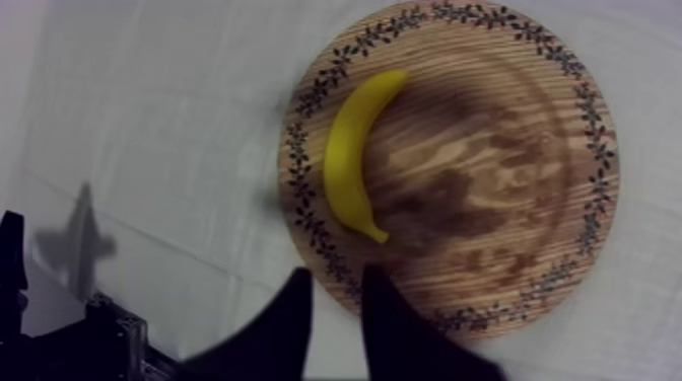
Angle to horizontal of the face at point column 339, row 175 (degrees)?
approximately 14°
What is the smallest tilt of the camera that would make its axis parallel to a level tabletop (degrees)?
approximately 75°
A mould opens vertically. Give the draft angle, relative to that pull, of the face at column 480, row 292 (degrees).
approximately 83°
